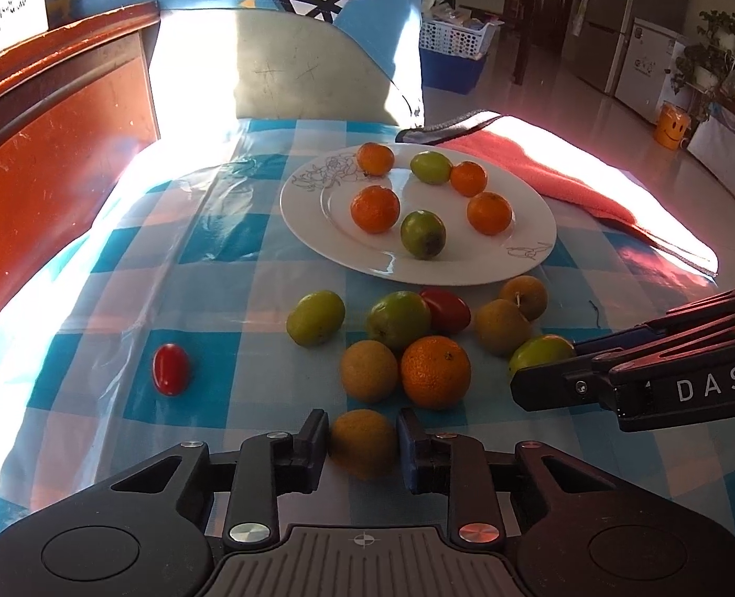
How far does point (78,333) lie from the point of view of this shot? 19.4 cm
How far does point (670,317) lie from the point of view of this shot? 14.3 cm
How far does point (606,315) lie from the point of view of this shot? 22.5 cm
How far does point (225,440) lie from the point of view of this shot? 15.9 cm
